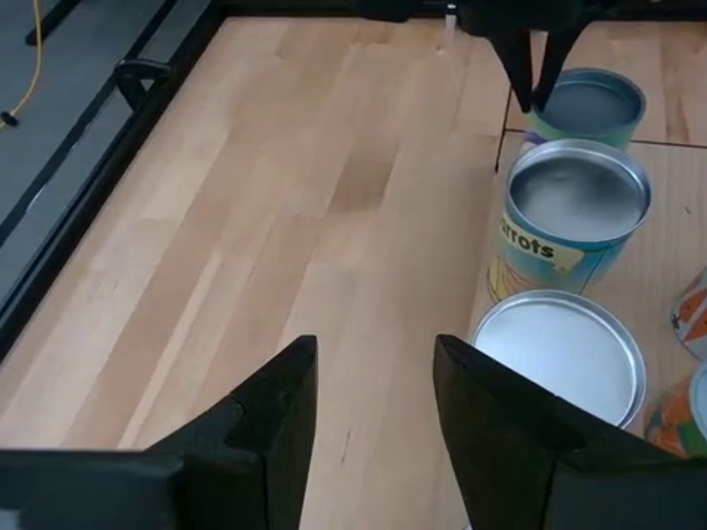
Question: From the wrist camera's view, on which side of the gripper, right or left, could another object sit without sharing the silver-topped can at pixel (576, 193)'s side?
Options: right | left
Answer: left

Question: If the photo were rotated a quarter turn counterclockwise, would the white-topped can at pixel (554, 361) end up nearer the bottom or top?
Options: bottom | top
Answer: top

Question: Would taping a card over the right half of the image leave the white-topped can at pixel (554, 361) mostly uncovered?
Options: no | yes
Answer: no

